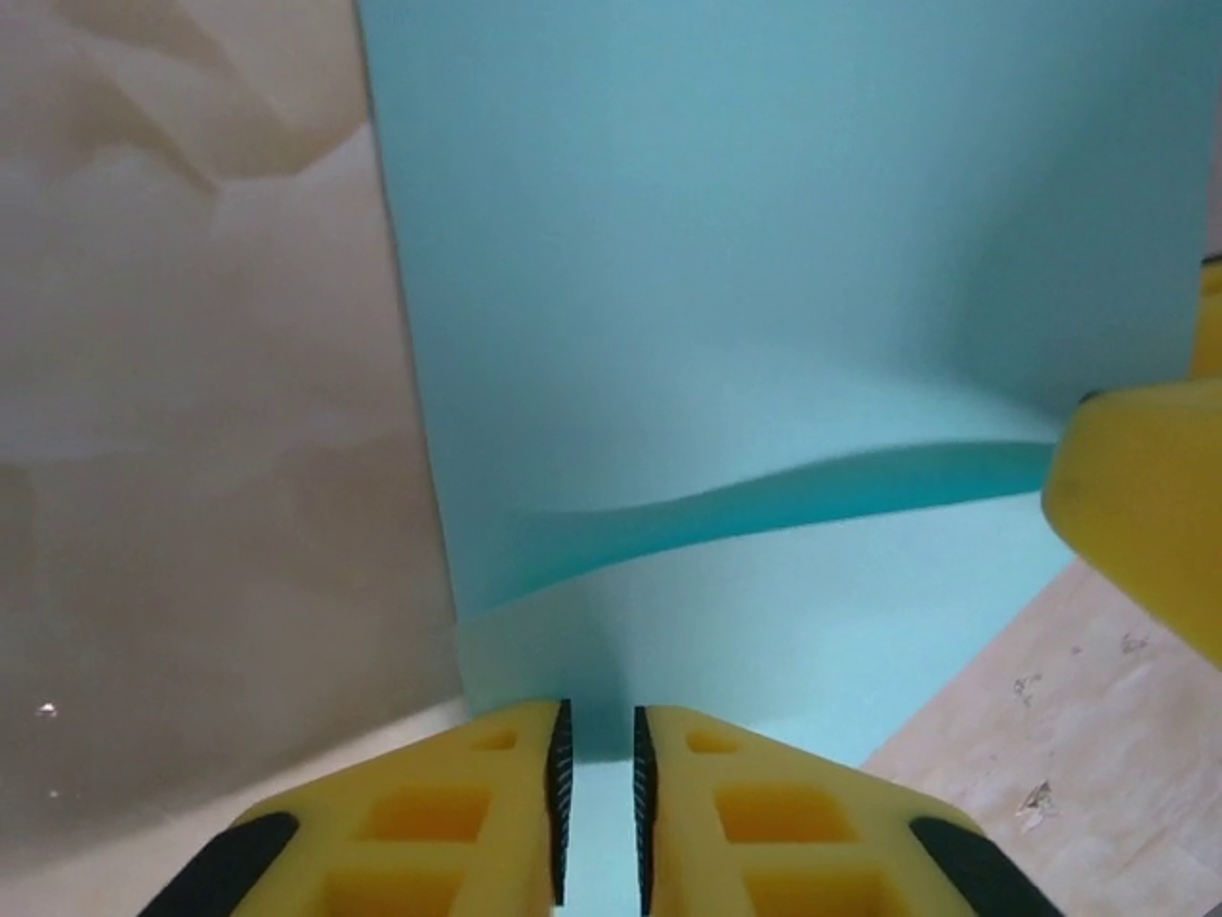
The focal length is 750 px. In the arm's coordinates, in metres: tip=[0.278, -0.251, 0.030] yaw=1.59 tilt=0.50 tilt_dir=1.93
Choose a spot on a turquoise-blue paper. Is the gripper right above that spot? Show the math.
Turquoise-blue paper: pixel (760, 268)
Where the gripper would land: (563, 688)
Offset right in the picture ≈ 0.027 m
Offset up in the picture ≈ 0.056 m
Picture right, in the arm's axes = (cos(yaw), sin(yaw)) = (cos(1.59), sin(1.59)) = (-0.019, 1.000)
Picture up, in the arm's axes = (-sin(yaw), cos(yaw)) = (-1.000, -0.019)
Move = offset right × picture right + offset up × picture up = 0.027 × (-0.019, 1.000) + 0.056 × (-1.000, -0.019) = (-0.057, 0.026) m
New position = tip + move = (0.278, -0.251) + (-0.057, 0.026) = (0.221, -0.225) m
Distance to move = √((-0.057)² + 0.026²) = 0.063 m
Lined up (within 0.02 m)? 0.063 ≥ 0.02, so no
